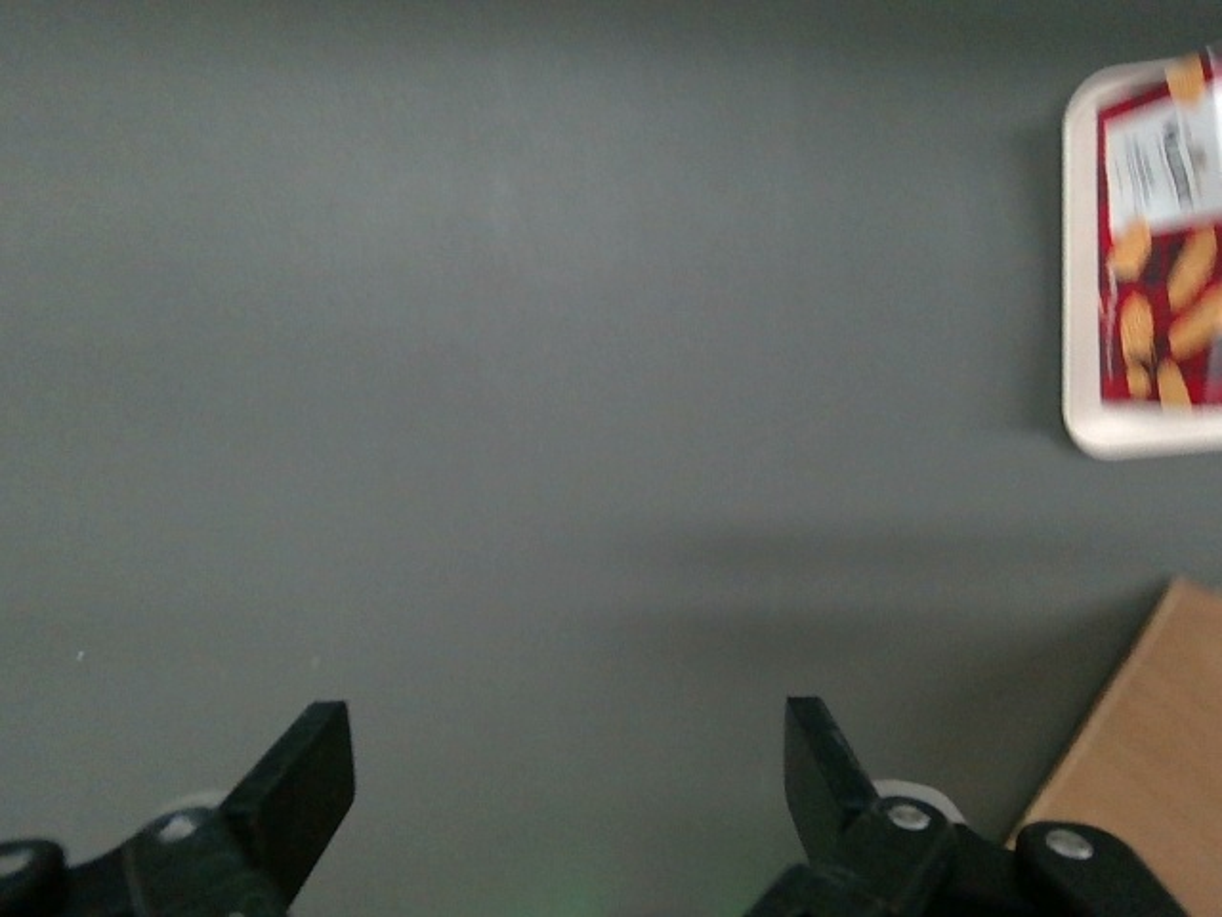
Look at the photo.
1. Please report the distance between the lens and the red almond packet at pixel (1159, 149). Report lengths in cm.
51.1
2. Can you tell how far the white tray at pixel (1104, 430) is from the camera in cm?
55.5
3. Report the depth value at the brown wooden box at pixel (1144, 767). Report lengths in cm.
51.9
